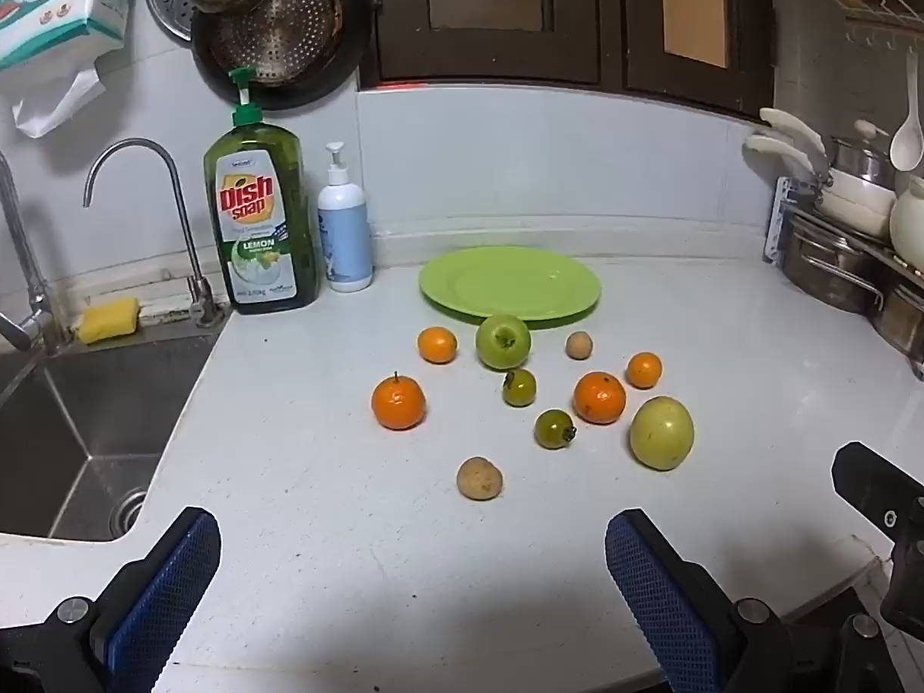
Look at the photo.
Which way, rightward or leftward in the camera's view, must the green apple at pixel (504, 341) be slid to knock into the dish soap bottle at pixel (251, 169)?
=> Leftward
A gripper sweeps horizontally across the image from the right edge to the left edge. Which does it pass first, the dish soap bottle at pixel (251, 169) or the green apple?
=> The green apple
